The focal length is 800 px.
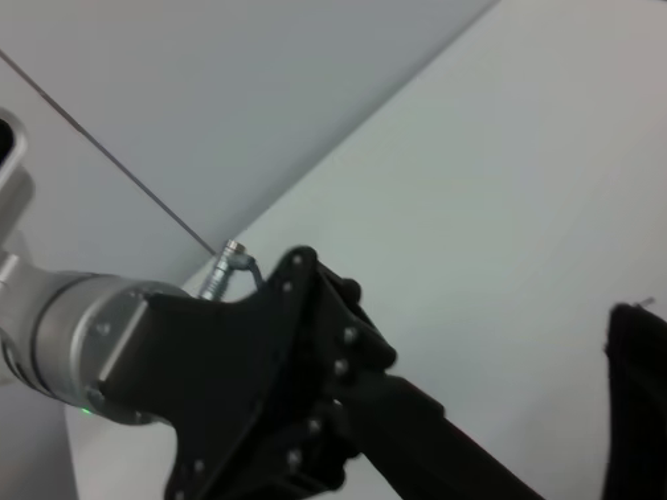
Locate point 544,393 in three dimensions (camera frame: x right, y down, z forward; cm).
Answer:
(11.7, 8.0, 44.7)

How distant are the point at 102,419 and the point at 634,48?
1.715ft

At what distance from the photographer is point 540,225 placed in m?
0.531

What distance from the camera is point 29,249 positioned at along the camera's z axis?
0.717m

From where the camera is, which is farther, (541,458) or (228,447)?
(541,458)

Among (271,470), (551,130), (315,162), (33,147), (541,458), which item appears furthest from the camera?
(315,162)

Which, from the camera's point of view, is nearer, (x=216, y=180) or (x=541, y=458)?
(x=541, y=458)

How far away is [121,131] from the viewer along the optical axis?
0.700 meters

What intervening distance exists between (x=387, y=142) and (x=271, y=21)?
0.147m

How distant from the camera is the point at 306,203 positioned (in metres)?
0.727

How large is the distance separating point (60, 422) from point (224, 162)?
0.310 meters

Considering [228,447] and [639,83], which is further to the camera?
[639,83]

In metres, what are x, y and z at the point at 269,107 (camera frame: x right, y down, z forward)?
(-0.060, -0.132, 0.741)

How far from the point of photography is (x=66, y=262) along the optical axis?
28.96 inches

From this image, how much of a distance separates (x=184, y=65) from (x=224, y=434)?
507 millimetres

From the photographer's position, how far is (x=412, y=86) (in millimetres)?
749

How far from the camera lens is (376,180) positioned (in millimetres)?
682

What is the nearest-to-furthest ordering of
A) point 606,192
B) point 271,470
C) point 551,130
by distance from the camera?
point 271,470, point 606,192, point 551,130

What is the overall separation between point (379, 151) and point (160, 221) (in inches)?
8.48

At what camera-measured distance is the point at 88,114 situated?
2.239 ft

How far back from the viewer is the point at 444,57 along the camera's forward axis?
2.462 feet

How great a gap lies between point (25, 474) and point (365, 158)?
1.539ft

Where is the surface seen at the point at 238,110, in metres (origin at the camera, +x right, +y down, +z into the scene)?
(-0.087, -0.128, 0.731)
